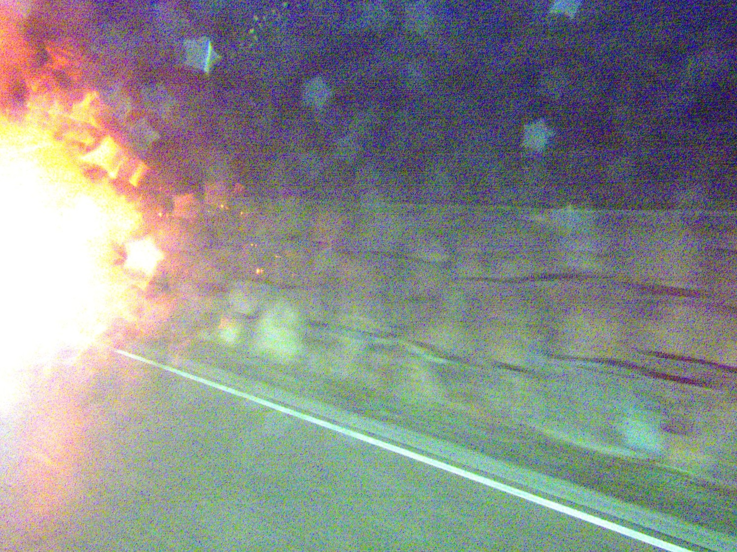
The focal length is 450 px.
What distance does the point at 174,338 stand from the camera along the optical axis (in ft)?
26.2

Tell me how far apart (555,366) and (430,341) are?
151cm

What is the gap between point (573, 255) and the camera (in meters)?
5.01

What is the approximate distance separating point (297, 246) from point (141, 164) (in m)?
11.5

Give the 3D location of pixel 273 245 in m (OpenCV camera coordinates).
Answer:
(-1.56, -0.48, 7.63)

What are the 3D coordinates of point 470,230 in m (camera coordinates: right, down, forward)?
(1.31, -0.56, 5.79)

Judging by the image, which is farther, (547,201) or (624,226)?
(547,201)

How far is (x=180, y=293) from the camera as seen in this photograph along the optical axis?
8550 mm

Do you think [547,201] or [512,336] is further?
[547,201]

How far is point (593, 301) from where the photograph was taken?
4.79m

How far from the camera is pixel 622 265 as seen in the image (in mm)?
4809

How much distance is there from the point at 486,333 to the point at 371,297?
65.5 inches

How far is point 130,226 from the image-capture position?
31.8 ft

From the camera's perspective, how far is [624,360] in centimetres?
453

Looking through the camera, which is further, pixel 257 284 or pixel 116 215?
pixel 116 215

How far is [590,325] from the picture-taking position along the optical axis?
4780 millimetres

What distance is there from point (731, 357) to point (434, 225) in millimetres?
3463

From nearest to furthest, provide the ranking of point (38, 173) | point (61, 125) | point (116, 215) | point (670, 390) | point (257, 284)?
point (670, 390), point (257, 284), point (116, 215), point (61, 125), point (38, 173)

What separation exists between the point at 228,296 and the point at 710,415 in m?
6.87

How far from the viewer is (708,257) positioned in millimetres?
4379

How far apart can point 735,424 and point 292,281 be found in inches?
221

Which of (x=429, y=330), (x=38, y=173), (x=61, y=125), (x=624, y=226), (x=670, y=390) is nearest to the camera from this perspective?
(x=670, y=390)

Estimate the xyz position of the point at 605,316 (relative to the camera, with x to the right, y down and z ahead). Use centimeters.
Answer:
(252, 41, 471)
